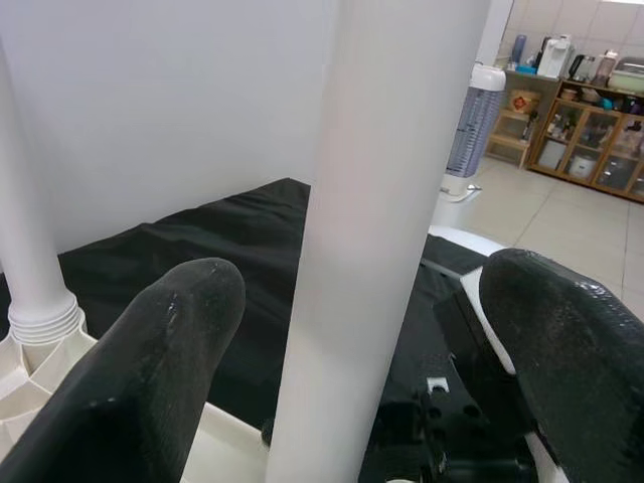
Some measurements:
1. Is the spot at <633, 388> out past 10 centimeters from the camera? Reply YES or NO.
NO
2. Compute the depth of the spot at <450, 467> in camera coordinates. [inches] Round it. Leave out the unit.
6
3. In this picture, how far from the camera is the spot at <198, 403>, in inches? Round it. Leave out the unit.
3
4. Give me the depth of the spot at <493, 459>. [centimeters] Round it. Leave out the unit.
15
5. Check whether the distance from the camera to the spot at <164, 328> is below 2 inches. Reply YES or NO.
NO
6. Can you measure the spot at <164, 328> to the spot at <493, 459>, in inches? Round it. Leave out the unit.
5
